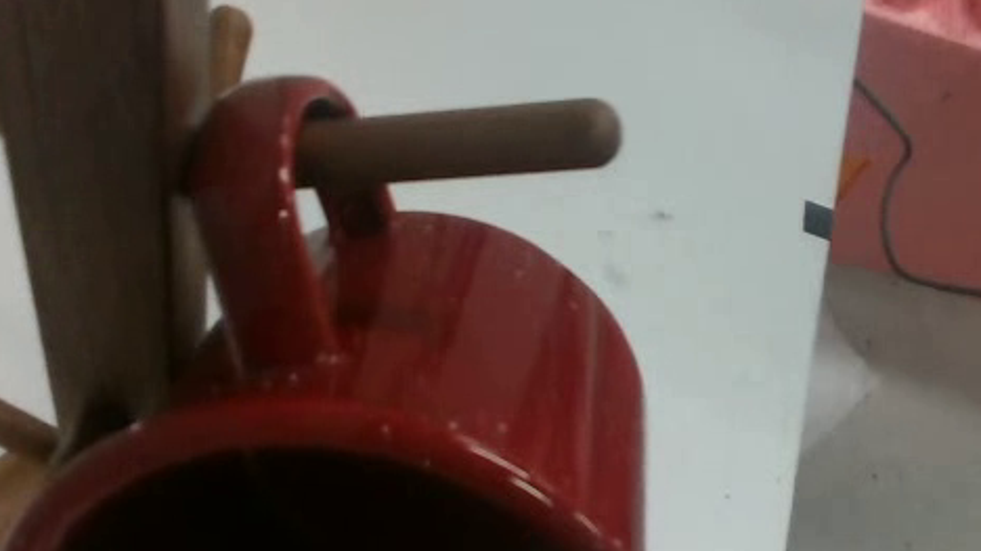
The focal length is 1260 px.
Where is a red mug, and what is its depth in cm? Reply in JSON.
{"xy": [393, 457], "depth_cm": 16.2}
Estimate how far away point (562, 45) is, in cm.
58.1
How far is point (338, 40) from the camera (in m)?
0.552
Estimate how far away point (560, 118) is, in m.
0.167
